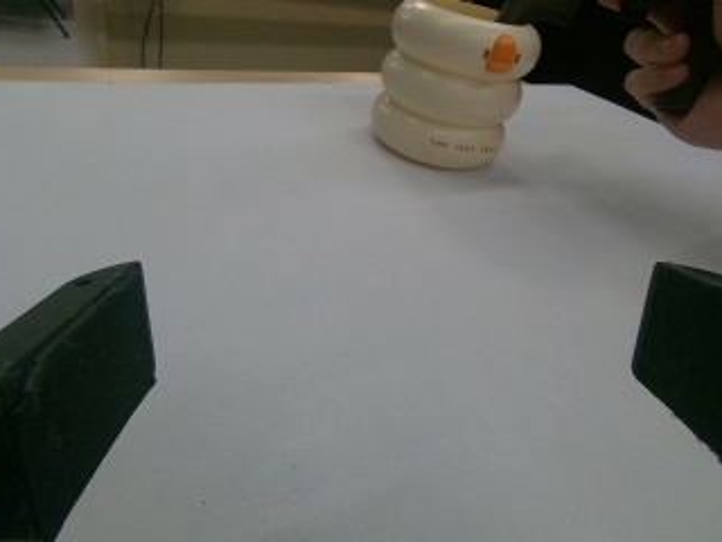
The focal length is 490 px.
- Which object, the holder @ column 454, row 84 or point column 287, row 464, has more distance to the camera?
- the holder @ column 454, row 84
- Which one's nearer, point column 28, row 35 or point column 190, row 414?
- point column 190, row 414
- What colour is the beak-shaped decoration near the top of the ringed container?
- The beak-shaped decoration is orange.
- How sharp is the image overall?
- Somewhat soft and slightly grainy
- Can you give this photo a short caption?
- Duck-themed container on a white tabletop
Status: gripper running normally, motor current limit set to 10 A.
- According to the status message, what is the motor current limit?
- 10 A
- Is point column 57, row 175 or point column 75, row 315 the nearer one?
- point column 75, row 315
